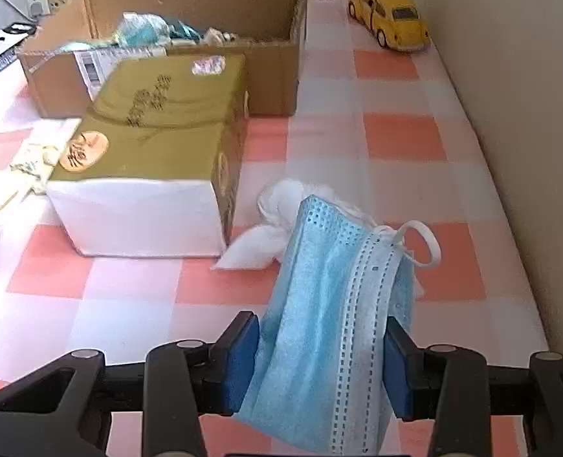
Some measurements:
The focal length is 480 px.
The camera sees point x=528, y=97 at a depth of 25.4cm.
Looking at point x=339, y=264 and point x=152, y=276, the one further back is point x=152, y=276.
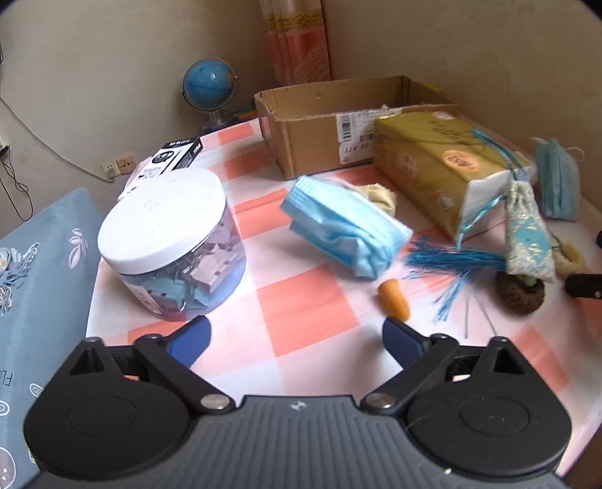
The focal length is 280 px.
The camera sees point x=387, y=178 at a depth of 27.0cm.
Looking at point x=494, y=171 and point x=388, y=104, the one further back is point x=388, y=104.
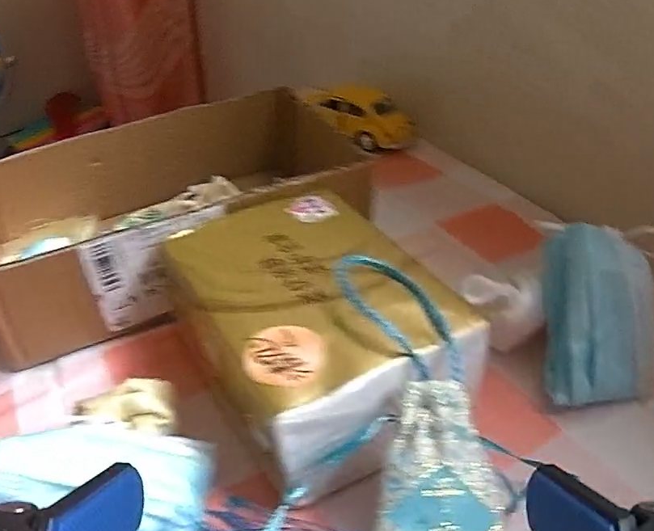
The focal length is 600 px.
The camera sees point x=208, y=276 at a depth of 25.7cm.
Looking at point x=585, y=125 and point x=560, y=517, the one further back is point x=585, y=125.
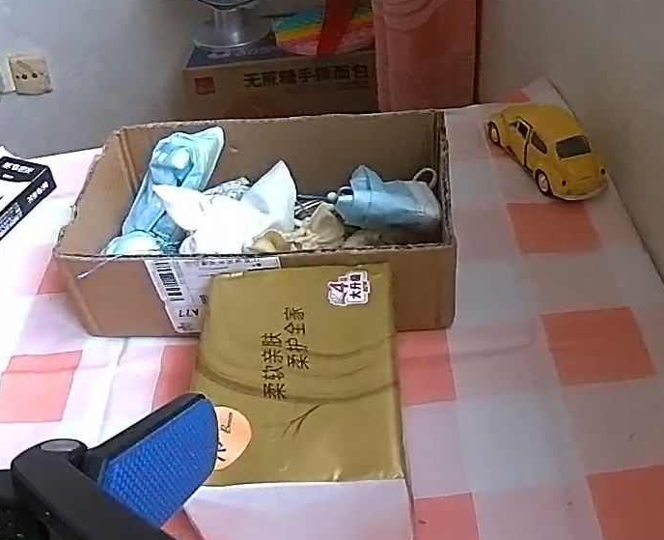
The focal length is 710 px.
The camera sees point x=496, y=262 at a depth of 44.6cm.
Looking at point x=445, y=356 and point x=285, y=525, the one further back is point x=445, y=356.
